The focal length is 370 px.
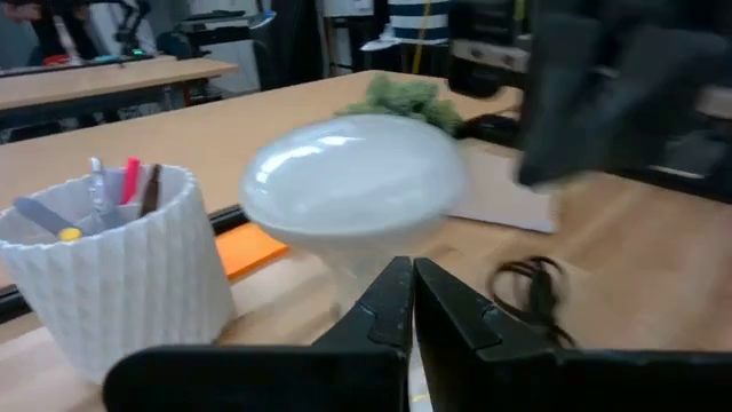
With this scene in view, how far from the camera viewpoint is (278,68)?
69.96 inches

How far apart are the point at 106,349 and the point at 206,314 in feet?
0.202

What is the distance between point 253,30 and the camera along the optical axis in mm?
1679

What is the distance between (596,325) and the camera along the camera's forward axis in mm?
278

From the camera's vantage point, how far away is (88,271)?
20.4cm

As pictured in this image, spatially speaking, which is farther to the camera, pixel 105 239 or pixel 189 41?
pixel 189 41

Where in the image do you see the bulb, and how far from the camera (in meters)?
(356, 189), 0.133 meters

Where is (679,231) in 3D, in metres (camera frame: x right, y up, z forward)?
(0.315, -0.022, 0.372)

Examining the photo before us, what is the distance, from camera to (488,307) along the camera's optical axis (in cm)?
7.2

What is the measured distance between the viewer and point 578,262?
1.117 feet

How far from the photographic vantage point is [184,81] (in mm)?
2122

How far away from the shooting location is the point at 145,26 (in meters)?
2.888

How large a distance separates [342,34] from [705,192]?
14.560 feet

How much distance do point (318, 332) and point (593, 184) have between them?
39.1cm

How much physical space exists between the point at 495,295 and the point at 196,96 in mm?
2522

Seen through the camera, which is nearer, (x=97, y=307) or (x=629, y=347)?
(x=97, y=307)

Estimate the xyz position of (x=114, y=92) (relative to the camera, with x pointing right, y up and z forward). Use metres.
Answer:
(-1.283, 0.593, 1.847)

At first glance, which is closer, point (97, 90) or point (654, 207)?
point (654, 207)
